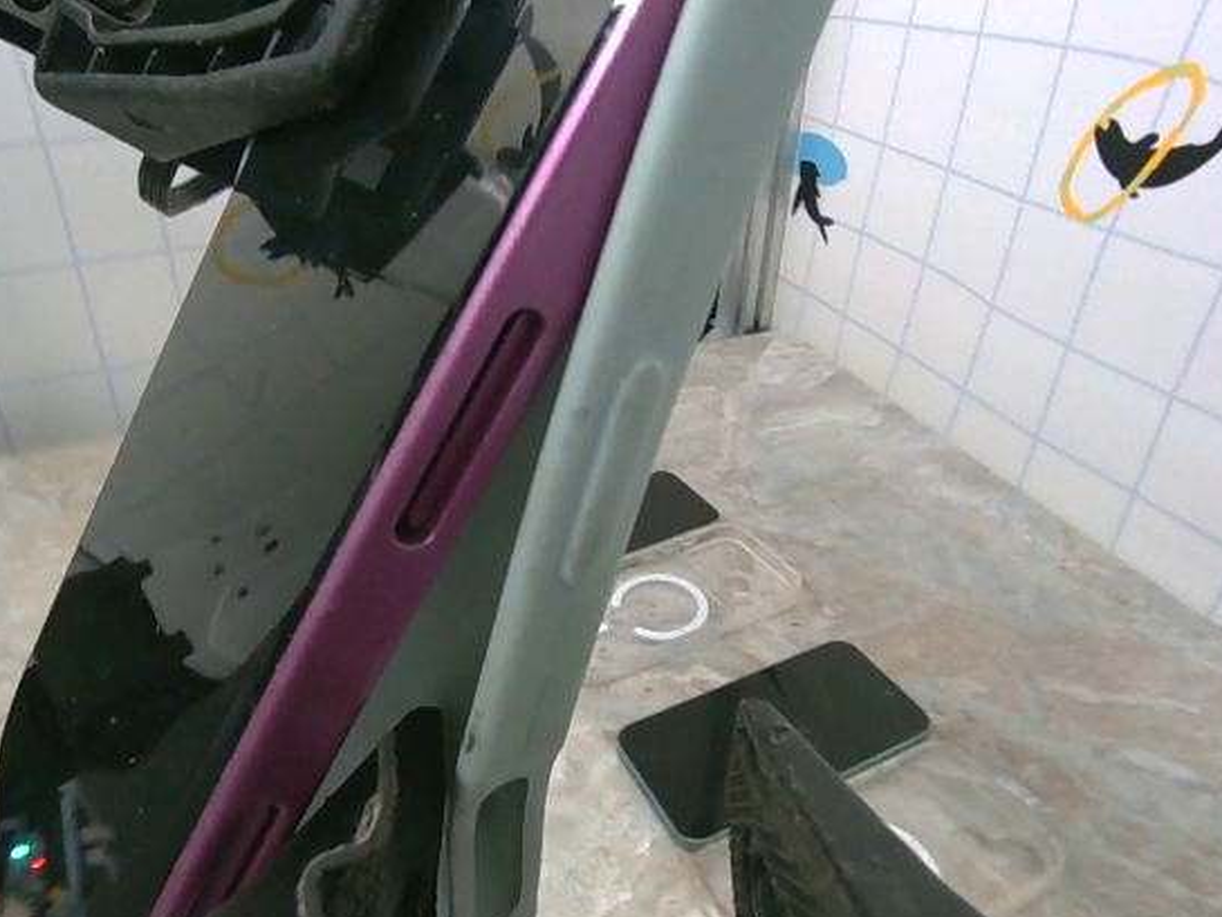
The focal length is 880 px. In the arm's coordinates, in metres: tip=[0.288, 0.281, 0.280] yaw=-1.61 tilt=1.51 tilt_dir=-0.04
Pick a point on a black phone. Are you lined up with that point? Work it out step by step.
Black phone: at (835, 696)
Going straight down, the gripper lands at: (590, 750)
Offset right in the image ≈ 0.133 m
Offset up in the image ≈ 0.255 m
Image right, in the arm's axes = (cos(yaw), sin(yaw)) = (cos(-1.61), sin(-1.61)) = (-0.039, -0.999)
Image up, in the arm's axes = (-sin(yaw), cos(yaw)) = (0.999, -0.039)
Move = offset right × image right + offset up × image up = 0.133 × (-0.039, -0.999) + 0.255 × (0.999, -0.039) = (0.250, -0.143) m
New position = tip + move = (0.288, 0.281) + (0.250, -0.143) = (0.538, 0.138) m
Distance to move = √(0.250² + (-0.143)²) = 0.288 m
Lined up (within 0.02 m)? 0.288 ≥ 0.02, so no
